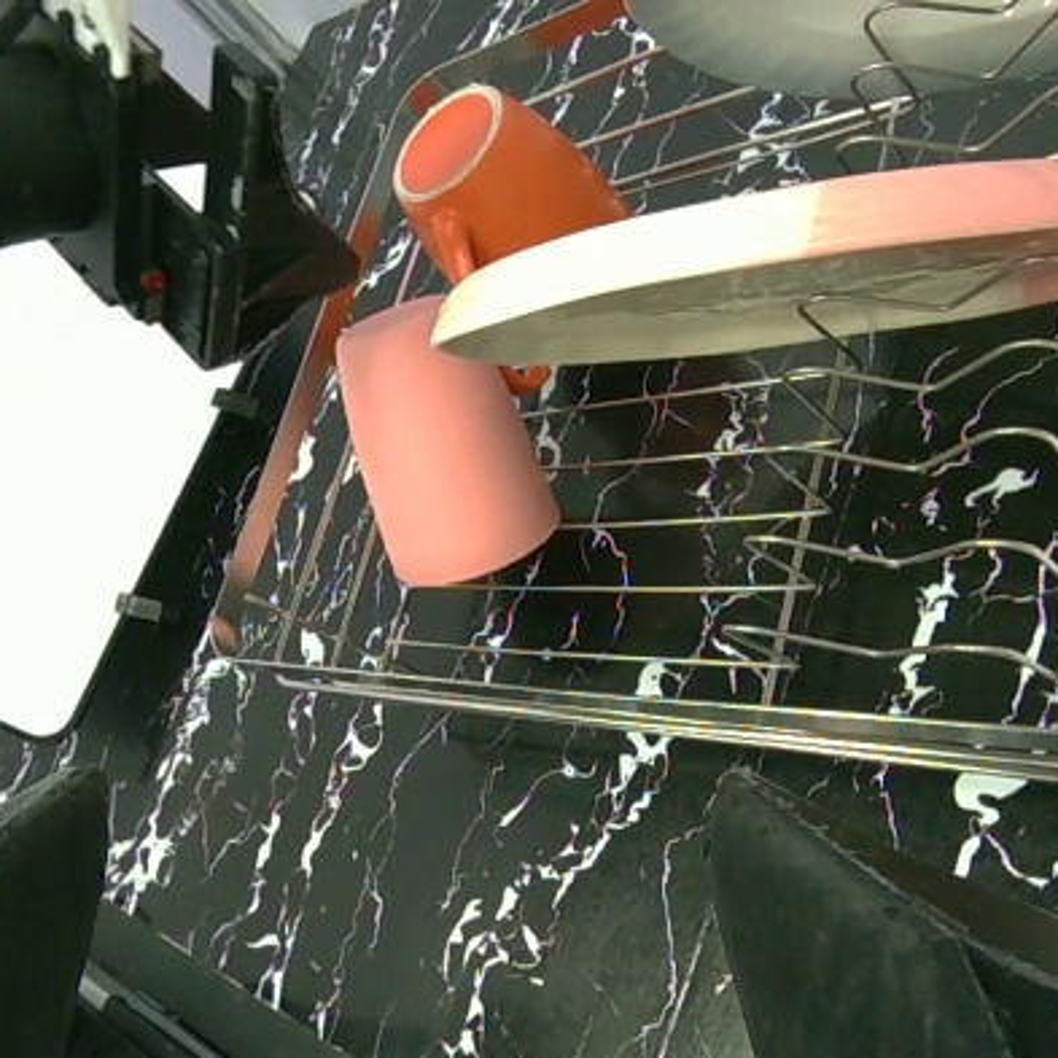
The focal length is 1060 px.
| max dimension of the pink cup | 0.11 m. |
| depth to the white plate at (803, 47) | 0.38 m. |
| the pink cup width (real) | 0.07 m. |
